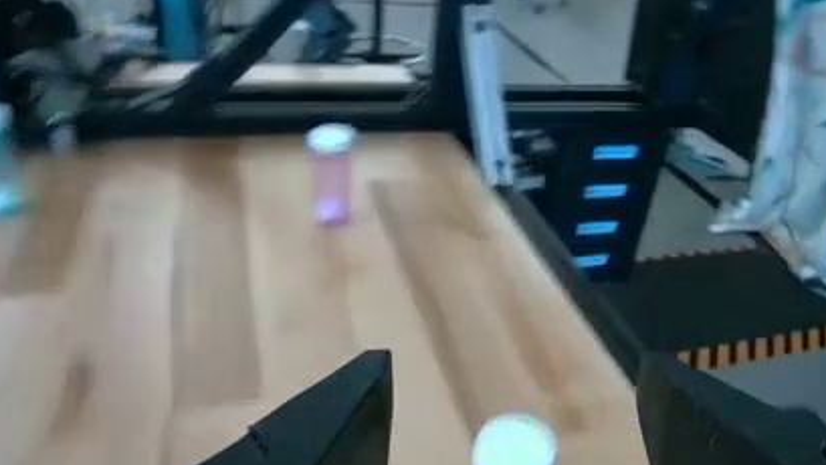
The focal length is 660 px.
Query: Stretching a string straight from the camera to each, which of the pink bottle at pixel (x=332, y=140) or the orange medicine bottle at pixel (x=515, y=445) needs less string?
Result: The orange medicine bottle
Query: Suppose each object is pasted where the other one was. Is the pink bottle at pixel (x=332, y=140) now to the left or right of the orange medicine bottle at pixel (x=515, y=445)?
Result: Right
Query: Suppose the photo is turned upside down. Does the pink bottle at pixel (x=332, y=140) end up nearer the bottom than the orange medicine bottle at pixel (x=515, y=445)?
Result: Yes
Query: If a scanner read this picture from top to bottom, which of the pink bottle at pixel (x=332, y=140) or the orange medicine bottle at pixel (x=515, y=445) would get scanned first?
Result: The pink bottle
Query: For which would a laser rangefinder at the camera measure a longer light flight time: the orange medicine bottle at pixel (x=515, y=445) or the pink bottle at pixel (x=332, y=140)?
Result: The pink bottle
